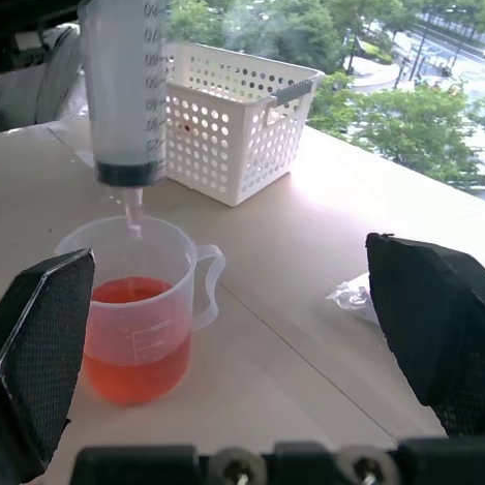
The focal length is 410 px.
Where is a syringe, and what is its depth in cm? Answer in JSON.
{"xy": [122, 37], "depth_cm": 16.4}
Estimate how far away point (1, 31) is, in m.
0.171
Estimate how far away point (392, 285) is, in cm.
8.7
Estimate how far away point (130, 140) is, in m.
0.190
